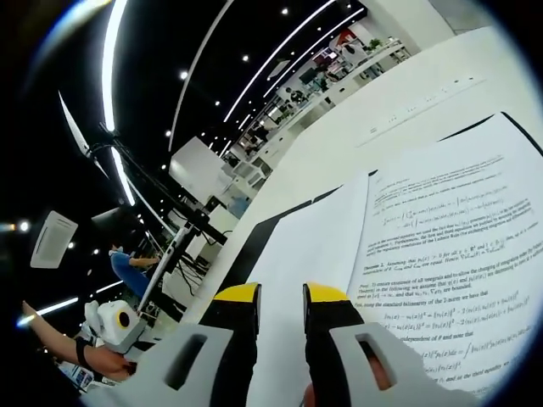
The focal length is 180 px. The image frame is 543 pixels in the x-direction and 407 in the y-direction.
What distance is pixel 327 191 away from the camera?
0.850 ft

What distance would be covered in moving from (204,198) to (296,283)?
4768mm

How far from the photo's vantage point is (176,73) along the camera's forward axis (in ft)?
6.651

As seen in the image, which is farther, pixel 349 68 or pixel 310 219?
pixel 349 68

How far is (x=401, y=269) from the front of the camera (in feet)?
0.290

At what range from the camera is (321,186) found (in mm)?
291

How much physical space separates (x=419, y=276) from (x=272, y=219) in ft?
0.987

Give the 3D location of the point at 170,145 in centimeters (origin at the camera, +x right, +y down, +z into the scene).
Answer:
(-273.2, -159.6, 379.5)

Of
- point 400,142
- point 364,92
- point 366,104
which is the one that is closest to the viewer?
point 400,142

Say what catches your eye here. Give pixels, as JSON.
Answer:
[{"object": "printed page", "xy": [441, 255]}]

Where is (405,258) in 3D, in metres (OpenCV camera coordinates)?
(0.082, 0.032, 0.091)

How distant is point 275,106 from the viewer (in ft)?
16.401

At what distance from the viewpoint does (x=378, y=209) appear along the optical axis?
0.140 m

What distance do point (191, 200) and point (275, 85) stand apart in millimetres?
4476

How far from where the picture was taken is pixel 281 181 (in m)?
0.520

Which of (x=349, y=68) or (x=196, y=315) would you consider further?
(x=349, y=68)

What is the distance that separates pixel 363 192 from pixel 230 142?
560.5 centimetres

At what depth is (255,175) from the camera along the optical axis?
321.6 cm
